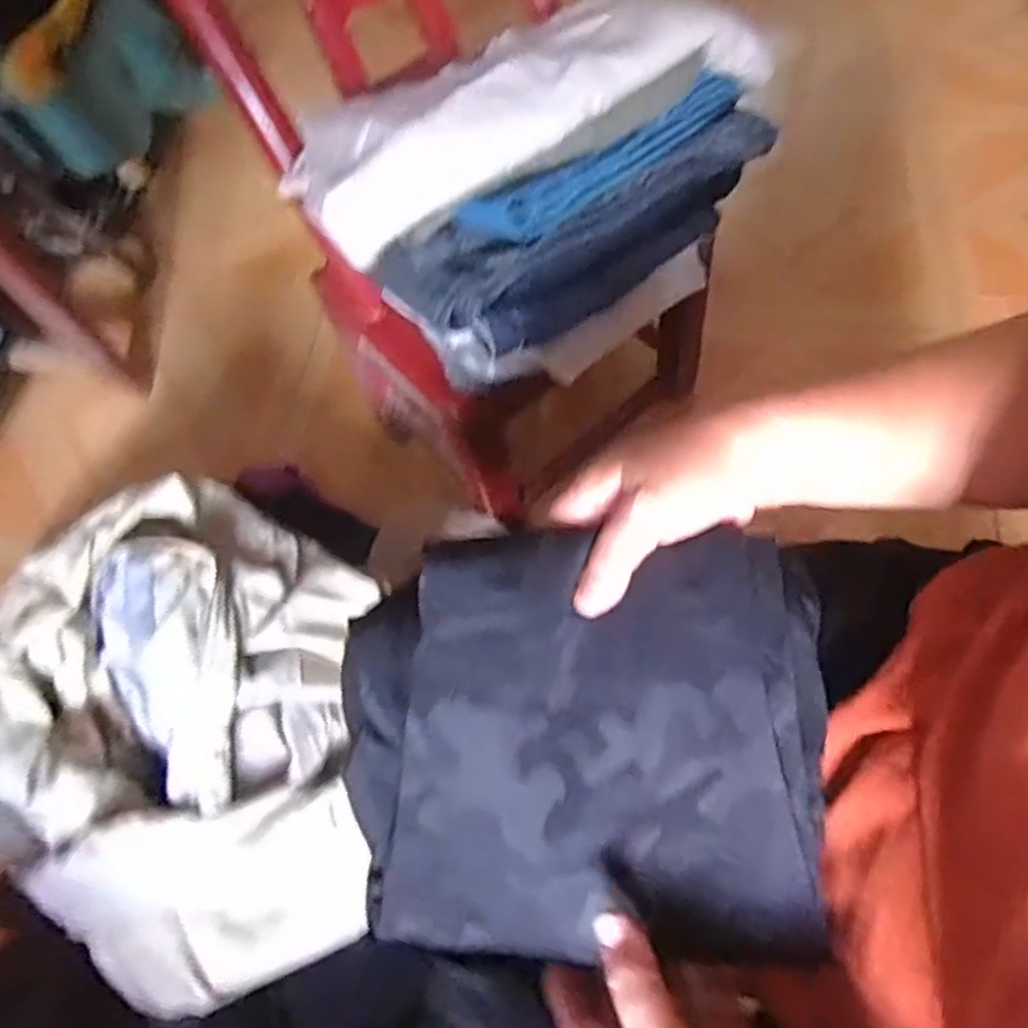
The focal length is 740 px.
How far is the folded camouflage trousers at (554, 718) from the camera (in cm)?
38.9
